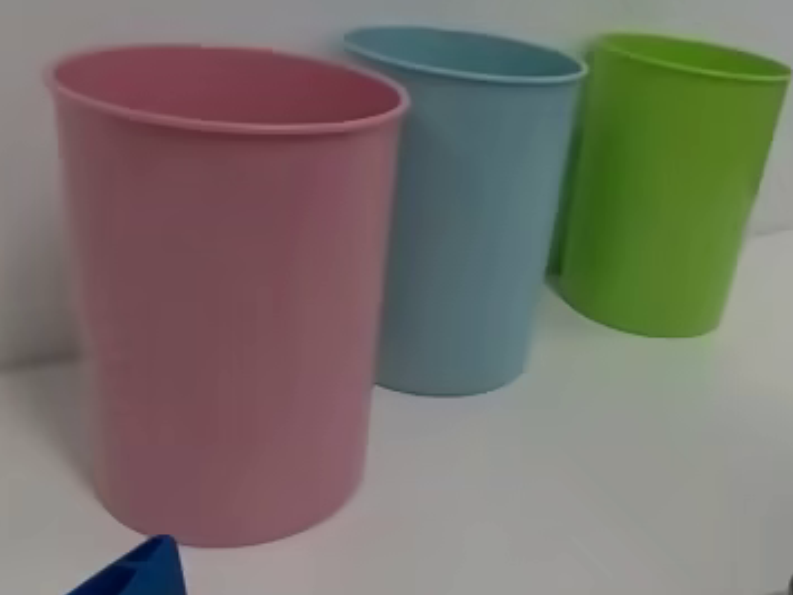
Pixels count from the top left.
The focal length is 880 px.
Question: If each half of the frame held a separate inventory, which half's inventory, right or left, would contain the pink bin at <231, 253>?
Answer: left

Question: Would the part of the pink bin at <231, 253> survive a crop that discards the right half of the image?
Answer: yes

